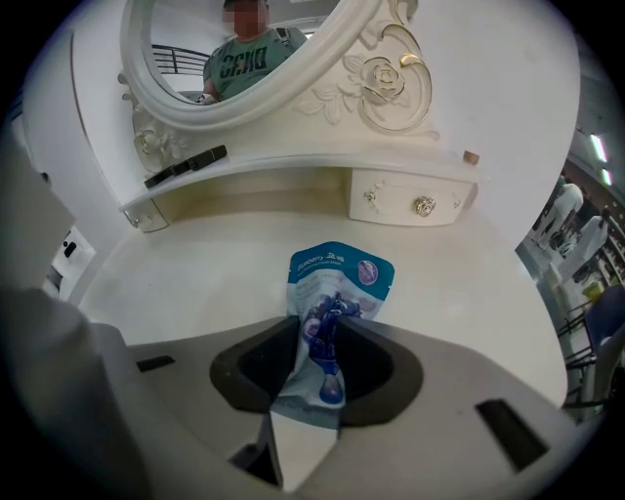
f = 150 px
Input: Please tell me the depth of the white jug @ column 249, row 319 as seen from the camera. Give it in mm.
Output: I can't see the white jug here.
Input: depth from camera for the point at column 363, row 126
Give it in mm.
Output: 191 millimetres
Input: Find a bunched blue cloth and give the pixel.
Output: I don't see any bunched blue cloth in this image.
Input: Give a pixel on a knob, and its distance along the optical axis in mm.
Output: column 425, row 204, 146 millimetres
